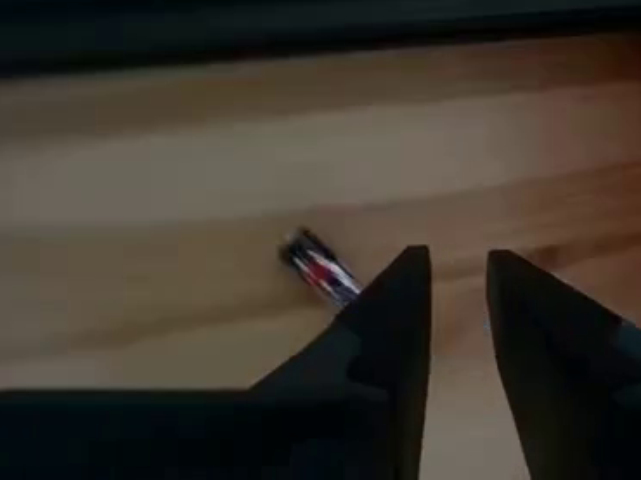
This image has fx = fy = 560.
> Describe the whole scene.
The view is dim and slightly blurry, looking at a wooden surface with light and dark grain bands. A small dark object with red and white markings lies at an angle on it, partly hidden by the left jaw of a black gripper. A dark strip runs along the top of the view.
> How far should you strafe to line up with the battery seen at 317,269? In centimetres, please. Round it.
left by 3 centimeters
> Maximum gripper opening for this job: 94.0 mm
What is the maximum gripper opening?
94.0 mm
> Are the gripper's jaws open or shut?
Open
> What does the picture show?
A dark two-jawed gripper is above a wooden surface, near a small dark cylinder-like object with red and white markings.
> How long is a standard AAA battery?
About 44.5 mm
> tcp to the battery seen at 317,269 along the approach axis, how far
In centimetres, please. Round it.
3 centimeters
